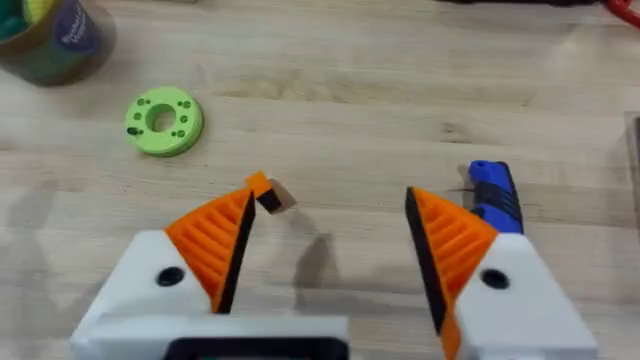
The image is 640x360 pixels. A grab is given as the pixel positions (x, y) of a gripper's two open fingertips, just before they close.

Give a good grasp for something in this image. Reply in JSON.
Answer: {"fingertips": [[252, 198], [281, 181]]}

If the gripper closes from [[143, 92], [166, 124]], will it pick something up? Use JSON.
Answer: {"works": true}

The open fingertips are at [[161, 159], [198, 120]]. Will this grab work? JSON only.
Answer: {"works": false, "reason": "finger_hits_object"}

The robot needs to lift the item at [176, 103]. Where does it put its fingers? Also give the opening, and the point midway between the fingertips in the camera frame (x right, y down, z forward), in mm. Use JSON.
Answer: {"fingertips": [[169, 122], [199, 94]], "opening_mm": 51, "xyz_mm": [-177, -84, 463]}

